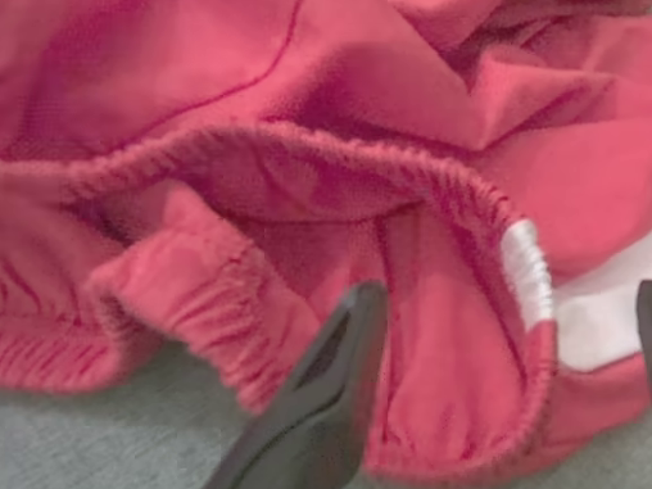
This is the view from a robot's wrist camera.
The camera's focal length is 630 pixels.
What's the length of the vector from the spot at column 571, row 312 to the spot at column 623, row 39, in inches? 4 inches.
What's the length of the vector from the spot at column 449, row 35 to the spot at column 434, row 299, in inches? 3 inches.
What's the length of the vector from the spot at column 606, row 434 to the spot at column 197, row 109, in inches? 4 inches.
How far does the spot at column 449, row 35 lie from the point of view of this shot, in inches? 6 inches.
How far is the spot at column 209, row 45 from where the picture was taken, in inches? 6 inches.
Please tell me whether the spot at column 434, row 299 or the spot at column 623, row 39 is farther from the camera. The spot at column 623, row 39.
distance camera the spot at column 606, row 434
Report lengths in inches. 5 inches.
